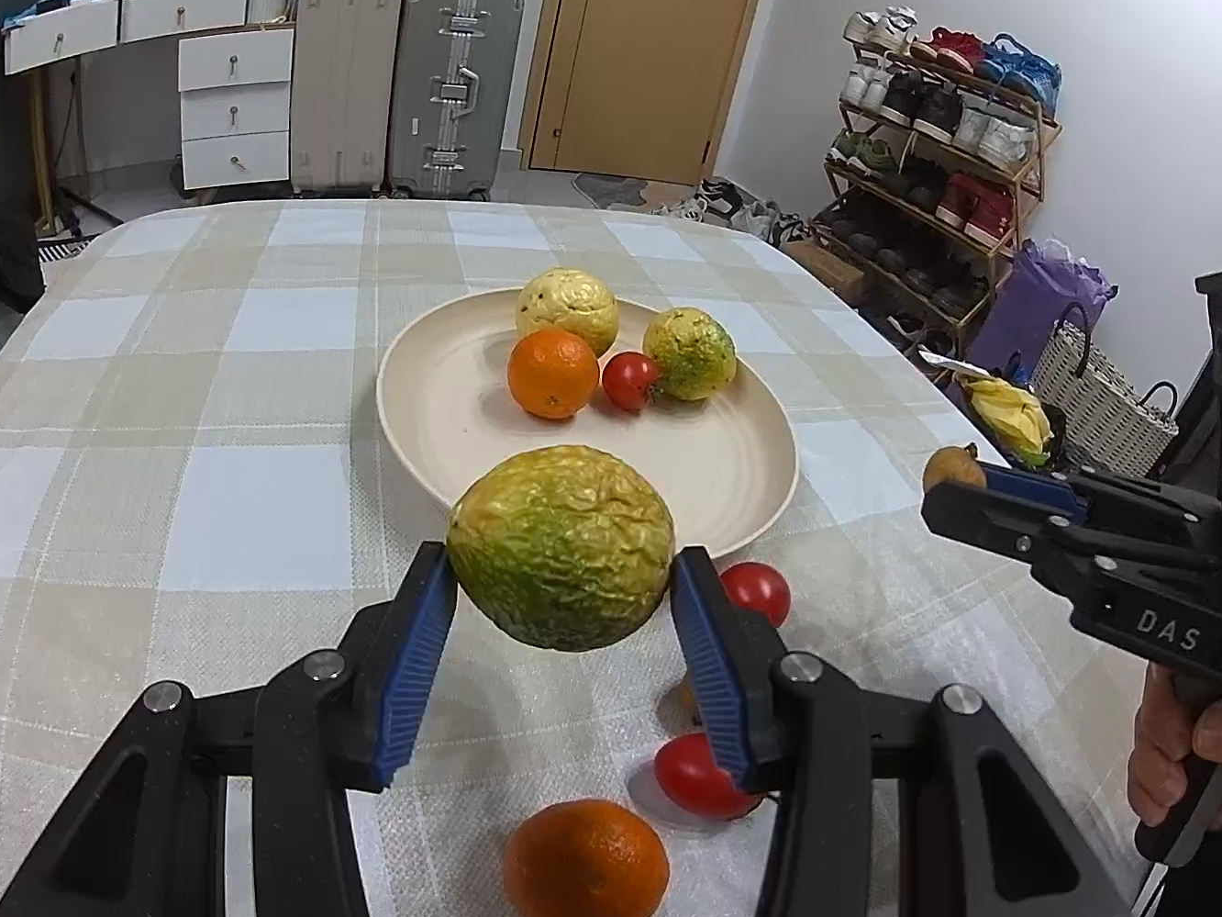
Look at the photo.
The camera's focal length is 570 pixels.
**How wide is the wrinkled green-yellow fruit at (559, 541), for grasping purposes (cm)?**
approximately 4.4 centimetres

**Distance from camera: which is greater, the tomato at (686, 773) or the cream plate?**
the cream plate

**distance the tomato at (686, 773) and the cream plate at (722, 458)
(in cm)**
approximately 16.7 centimetres

